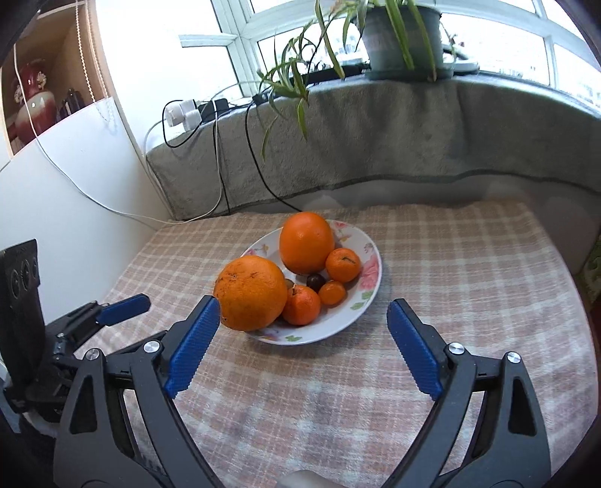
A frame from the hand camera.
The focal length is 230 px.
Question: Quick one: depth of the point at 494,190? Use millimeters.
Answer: About 287mm

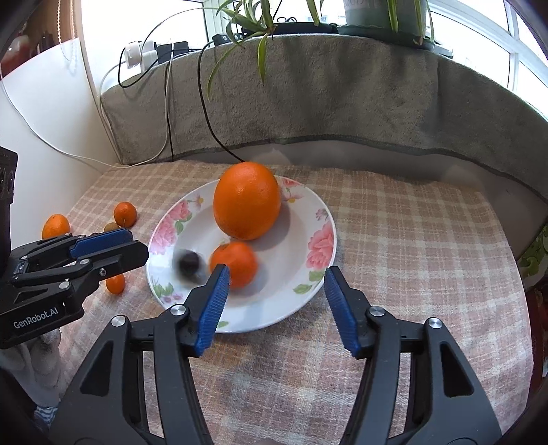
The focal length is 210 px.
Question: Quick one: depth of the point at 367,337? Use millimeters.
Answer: About 63mm

